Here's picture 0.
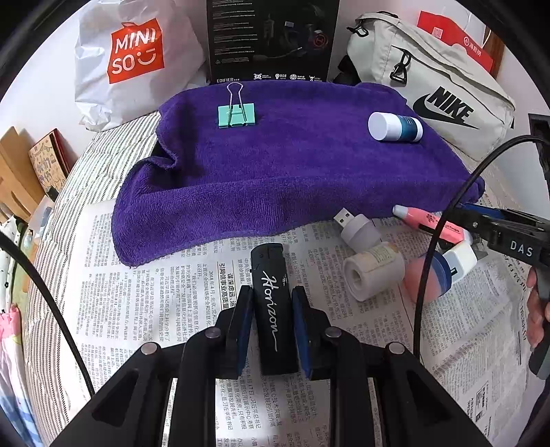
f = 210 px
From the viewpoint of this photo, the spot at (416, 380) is 4.5 centimetres away.
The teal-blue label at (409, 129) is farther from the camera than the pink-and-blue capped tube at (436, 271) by 7.8 centimetres.
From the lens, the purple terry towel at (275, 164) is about 18.0 centimetres away.
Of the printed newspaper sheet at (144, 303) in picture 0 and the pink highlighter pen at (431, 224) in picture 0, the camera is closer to the printed newspaper sheet.
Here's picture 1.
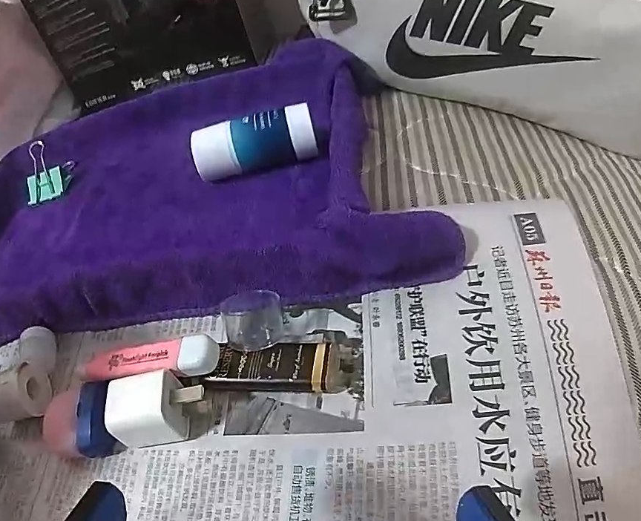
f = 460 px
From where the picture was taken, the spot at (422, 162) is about 28.2 centimetres away.
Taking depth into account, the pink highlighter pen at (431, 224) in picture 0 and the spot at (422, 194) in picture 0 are 2.6 centimetres apart.
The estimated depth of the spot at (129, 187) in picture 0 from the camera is 12.3 centimetres.
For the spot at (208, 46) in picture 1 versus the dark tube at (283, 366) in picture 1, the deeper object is the spot at (208, 46) in picture 1.
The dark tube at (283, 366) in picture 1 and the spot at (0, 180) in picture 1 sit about 35.6 centimetres from each other.
